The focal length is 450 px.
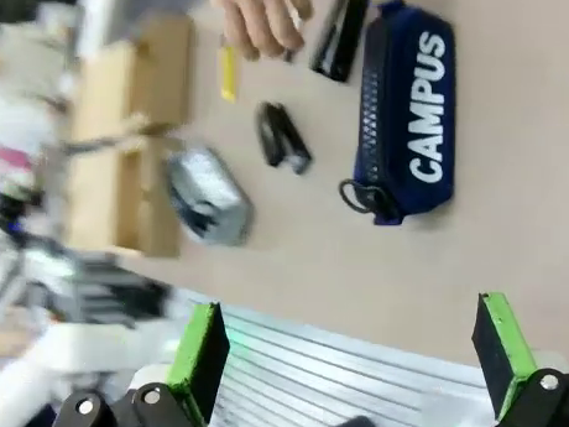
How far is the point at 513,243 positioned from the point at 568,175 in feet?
0.265

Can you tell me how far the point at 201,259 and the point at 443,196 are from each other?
20.38 inches

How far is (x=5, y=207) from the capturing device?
916 mm

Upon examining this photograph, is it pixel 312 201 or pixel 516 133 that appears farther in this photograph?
pixel 312 201

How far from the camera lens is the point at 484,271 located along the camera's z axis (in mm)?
397

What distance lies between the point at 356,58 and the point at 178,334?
31.13 inches

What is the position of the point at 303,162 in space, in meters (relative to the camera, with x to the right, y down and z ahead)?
(0.025, -0.067, 0.595)

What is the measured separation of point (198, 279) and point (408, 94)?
1.846 feet

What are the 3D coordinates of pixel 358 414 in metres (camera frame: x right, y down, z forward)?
(0.117, 0.334, 0.691)

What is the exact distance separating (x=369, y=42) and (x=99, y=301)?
8.265 ft

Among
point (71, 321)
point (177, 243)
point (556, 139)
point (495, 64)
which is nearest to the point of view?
point (556, 139)

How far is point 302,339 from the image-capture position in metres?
0.805

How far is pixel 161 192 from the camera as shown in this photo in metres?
0.866

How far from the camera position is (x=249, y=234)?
705mm

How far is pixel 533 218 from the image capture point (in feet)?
1.177

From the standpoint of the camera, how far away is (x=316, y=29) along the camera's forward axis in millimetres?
605

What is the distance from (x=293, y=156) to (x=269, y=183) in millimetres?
85

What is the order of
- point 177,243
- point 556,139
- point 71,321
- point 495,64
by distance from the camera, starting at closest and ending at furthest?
point 556,139 < point 495,64 < point 177,243 < point 71,321

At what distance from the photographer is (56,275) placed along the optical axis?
227.9cm

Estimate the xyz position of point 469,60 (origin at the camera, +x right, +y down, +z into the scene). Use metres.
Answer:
(0.186, -0.156, 0.412)

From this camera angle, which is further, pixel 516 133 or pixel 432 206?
pixel 432 206

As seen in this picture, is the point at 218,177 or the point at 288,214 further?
the point at 218,177

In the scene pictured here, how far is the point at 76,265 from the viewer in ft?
7.754
